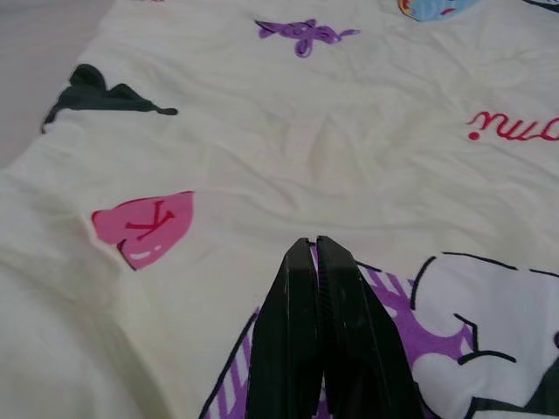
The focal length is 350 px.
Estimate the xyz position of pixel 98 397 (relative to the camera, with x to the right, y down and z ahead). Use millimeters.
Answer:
(-83, 87, 160)

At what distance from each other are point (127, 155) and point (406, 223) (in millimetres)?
212

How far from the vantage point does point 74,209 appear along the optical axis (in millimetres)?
241

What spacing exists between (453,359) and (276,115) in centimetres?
22.1

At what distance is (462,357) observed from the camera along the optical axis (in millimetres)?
150

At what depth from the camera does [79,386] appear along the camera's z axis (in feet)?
0.539

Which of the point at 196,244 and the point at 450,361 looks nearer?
the point at 450,361

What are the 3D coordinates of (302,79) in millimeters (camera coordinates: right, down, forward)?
(21, -121, 336)

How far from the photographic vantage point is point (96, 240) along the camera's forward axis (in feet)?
0.723

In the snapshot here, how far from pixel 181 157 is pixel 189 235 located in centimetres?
8.1

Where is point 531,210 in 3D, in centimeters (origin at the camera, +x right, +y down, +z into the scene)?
(14.3, 0.2, 20.1)

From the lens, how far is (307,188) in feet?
0.774

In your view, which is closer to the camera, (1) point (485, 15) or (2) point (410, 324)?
(2) point (410, 324)

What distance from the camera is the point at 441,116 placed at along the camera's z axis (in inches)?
10.85

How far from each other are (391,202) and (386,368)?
16.5cm

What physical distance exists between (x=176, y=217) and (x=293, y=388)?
0.181m

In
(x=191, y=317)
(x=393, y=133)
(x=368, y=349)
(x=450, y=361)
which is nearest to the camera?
(x=368, y=349)

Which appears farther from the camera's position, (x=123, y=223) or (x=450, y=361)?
(x=123, y=223)

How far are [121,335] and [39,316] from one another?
0.051 metres

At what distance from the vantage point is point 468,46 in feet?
1.110

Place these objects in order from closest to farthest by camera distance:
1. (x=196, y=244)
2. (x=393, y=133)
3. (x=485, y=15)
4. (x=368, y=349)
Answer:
(x=368, y=349) < (x=196, y=244) < (x=393, y=133) < (x=485, y=15)

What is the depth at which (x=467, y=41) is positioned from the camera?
1.134 ft

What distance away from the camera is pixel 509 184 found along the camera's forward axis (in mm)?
217
